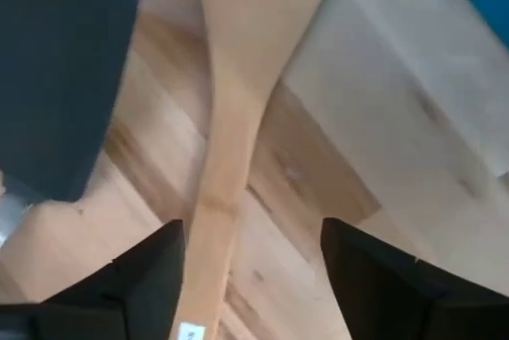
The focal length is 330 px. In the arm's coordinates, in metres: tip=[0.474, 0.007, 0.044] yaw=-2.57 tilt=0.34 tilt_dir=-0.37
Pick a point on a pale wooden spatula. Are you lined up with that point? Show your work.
Pale wooden spatula: at (220, 165)
Going straight down, the gripper lands at: (269, 205)
Offset right in the image ~ -0.023 m
Offset up in the image ~ 0.018 m
Image right, in the arm's axes = (cos(yaw), sin(yaw)) = (cos(-2.57), sin(-2.57)) = (-0.841, -0.541)
Image up, in the arm's axes = (-sin(yaw), cos(yaw)) = (0.541, -0.841)
Move = offset right * image right + offset up * image up = -0.023 * (-0.841, -0.541) + 0.018 * (0.541, -0.841) = (0.029, -0.003) m
Goal = tip + move = (0.474, 0.007) + (0.029, -0.003) = (0.503, 0.004) m
Distance to move = sqrt(0.029**2 + (-0.003)**2) = 0.029 m
Lined up (within 0.02 m)? 0.029 >= 0.02, so no
